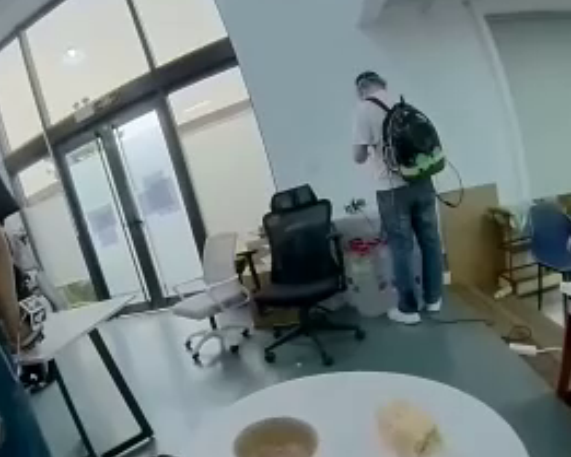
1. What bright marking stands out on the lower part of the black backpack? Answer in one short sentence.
It has a bright yellow-green patch near the bottom.
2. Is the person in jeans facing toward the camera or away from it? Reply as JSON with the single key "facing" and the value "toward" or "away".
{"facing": "away"}
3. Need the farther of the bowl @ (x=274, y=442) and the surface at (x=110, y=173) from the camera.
The surface at (x=110, y=173)
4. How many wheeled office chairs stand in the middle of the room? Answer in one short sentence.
There are two wheeled office chairs.
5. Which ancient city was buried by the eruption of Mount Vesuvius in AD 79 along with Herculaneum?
Pompeii
